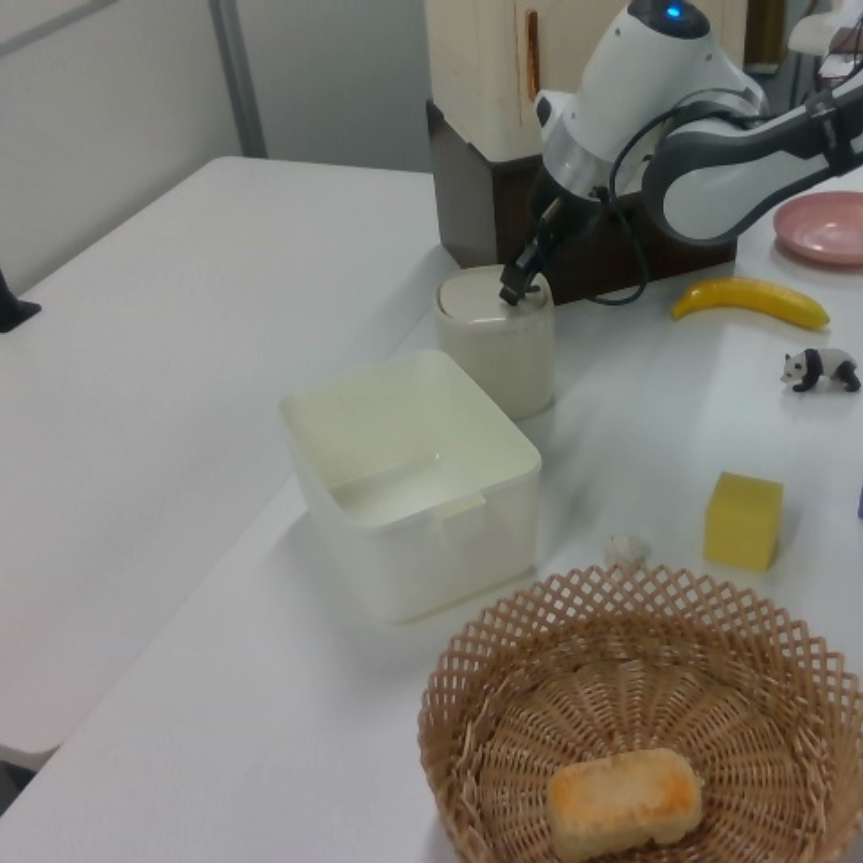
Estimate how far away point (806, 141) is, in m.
0.863
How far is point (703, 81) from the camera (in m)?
0.945
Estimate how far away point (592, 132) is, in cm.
98.1
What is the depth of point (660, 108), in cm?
95.4
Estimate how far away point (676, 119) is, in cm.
94.5
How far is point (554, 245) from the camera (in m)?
1.102
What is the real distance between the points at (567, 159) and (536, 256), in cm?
12.3
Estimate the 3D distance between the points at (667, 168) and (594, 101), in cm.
10.8
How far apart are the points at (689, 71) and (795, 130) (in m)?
0.123
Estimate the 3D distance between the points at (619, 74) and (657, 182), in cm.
10.2
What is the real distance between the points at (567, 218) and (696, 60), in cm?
19.8
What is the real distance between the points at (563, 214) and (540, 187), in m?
0.035
